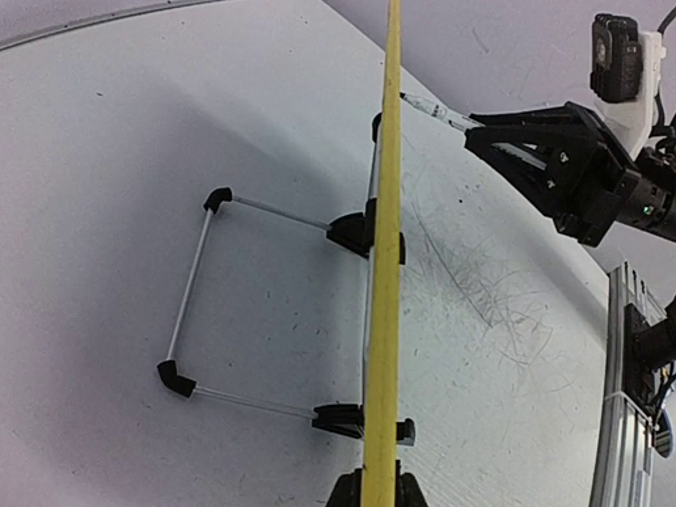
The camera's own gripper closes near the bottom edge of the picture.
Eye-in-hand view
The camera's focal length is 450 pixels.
find the forward offset of the marker at x=446, y=115 from the fingertips along the gripper's pointing direction
Answer: roughly 0.233 meters
What is the two-direction offset between the gripper axis and the marker at x=446, y=115?
Answer: 0.042 meters to the right / 0.053 meters up
